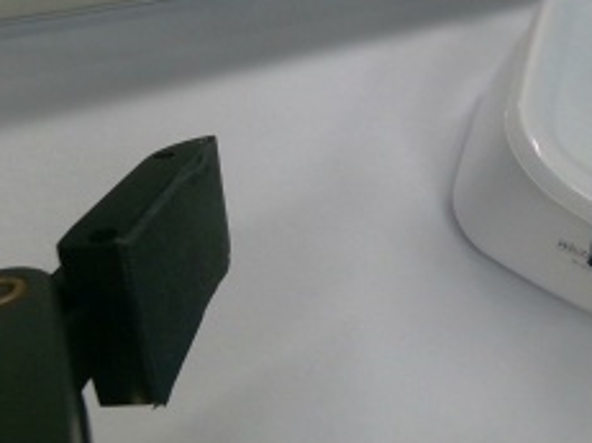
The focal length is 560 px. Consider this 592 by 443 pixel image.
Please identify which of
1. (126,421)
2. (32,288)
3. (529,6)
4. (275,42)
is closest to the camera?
(32,288)

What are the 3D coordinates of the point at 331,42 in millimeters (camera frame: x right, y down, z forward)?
(18, -87, 264)

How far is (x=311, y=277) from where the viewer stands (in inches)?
7.96

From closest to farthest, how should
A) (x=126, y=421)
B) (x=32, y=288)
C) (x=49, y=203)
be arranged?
1. (x=32, y=288)
2. (x=126, y=421)
3. (x=49, y=203)

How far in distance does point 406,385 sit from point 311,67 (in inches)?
5.67

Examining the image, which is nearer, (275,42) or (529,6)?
(275,42)

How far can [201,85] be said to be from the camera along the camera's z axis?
0.23 m

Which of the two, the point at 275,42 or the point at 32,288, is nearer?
the point at 32,288

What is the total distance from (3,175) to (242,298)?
0.09 m

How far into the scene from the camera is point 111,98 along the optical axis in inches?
8.61

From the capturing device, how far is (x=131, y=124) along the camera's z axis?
0.21 meters

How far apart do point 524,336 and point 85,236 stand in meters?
0.18

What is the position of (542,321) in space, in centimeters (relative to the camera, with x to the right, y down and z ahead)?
(9.9, 4.1, 21.6)

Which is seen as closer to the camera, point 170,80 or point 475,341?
point 475,341

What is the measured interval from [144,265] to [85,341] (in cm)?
1.3

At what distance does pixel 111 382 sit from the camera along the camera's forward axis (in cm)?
8.3

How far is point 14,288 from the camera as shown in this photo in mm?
77

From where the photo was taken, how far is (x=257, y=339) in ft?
0.61

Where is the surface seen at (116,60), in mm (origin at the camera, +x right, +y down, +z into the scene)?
(-70, -64, 228)

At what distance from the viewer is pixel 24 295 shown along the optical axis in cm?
7.5

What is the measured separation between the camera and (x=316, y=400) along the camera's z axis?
182 mm

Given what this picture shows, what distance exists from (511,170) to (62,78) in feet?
0.55

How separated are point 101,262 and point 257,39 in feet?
0.65
